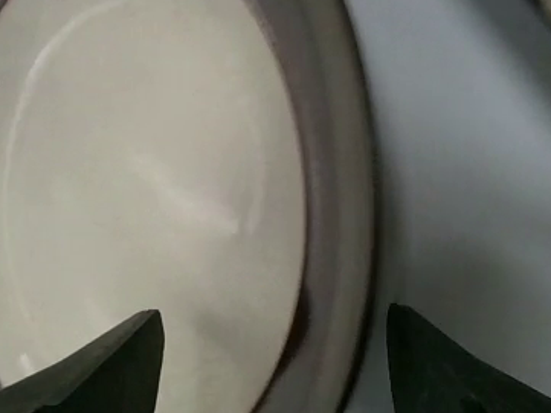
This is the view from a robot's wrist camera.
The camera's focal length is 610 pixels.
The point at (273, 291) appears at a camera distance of 15.4 cm.
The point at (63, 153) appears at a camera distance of 20.9 cm.
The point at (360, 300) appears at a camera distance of 12.3 cm.
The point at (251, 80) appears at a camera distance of 15.8 cm.
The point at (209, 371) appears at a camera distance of 16.8 cm.
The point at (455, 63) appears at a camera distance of 13.8 cm.
